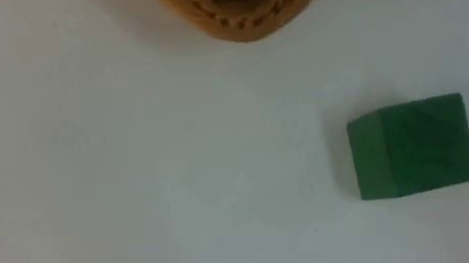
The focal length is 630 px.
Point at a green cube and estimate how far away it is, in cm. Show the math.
Position in the image: (411, 145)
Edges: (402, 104), (421, 192)
Size in pixels = √((421 - 402)² + (192 - 104)²) = 90 px
Physical size ≈ 4.8 cm
Depth = focal length · physical size / size in pixels = 630 · 4.8 / 90 = 33.6 cm
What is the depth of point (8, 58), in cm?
35.3
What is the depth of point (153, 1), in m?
0.369
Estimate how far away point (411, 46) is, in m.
0.396
